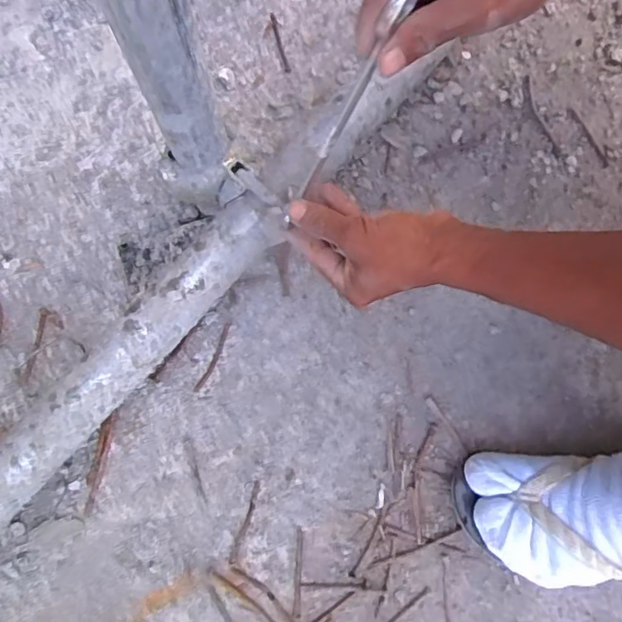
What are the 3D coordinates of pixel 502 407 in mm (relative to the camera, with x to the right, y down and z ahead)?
(182, 92, 540)

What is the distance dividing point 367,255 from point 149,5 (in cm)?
20.3

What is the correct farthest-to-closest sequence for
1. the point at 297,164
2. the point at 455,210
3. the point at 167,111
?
the point at 455,210, the point at 297,164, the point at 167,111

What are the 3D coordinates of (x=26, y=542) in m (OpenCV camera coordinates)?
(-0.254, 0.207, 0.509)

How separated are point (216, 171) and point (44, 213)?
0.22 meters

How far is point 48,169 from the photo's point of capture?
0.59 m

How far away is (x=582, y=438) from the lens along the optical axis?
53.3 cm

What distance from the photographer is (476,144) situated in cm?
59.7

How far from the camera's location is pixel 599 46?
2.038 ft

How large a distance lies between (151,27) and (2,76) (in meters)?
0.39

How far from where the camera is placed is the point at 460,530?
1.696 feet

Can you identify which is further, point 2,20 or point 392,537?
point 2,20

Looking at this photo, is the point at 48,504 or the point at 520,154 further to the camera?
the point at 520,154

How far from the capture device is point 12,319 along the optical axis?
21.87 inches

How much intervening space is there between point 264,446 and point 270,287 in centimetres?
15.4

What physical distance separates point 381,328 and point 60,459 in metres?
0.30

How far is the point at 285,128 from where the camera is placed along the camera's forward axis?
60.0 centimetres

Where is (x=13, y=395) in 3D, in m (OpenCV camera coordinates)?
(-0.280, 0.079, 0.536)

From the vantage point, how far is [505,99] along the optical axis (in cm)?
61.1

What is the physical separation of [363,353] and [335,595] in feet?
0.71

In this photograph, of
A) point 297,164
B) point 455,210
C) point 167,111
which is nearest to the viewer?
point 167,111

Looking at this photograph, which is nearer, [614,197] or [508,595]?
[508,595]

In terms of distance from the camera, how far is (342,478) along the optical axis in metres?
0.52
